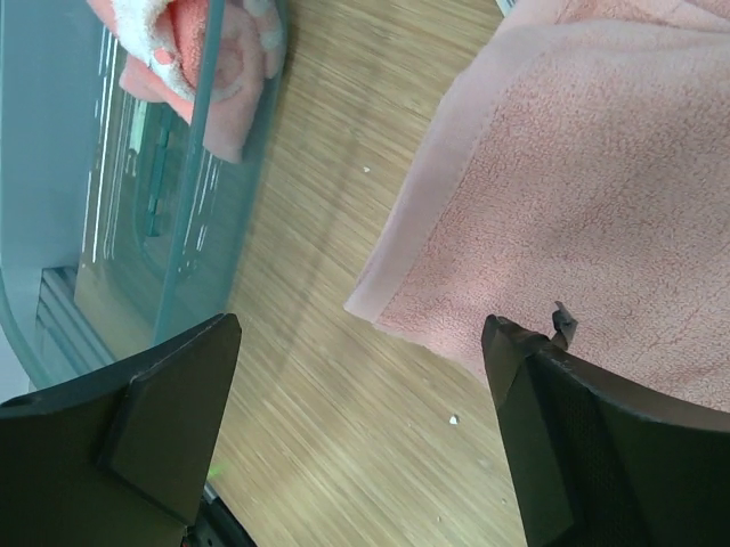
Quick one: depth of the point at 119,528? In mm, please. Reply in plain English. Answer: The point at 119,528 is at a depth of 83 millimeters.
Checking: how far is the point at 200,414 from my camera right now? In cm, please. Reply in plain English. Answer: The range from the camera to the point at 200,414 is 11.8 centimeters.
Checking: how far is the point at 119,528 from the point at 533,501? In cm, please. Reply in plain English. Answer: The real-world distance between the point at 119,528 and the point at 533,501 is approximately 9.0 centimeters.
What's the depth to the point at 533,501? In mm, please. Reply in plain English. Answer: The camera is separated from the point at 533,501 by 107 millimeters.
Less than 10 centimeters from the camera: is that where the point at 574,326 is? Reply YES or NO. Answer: NO
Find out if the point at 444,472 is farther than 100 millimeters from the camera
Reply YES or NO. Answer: YES
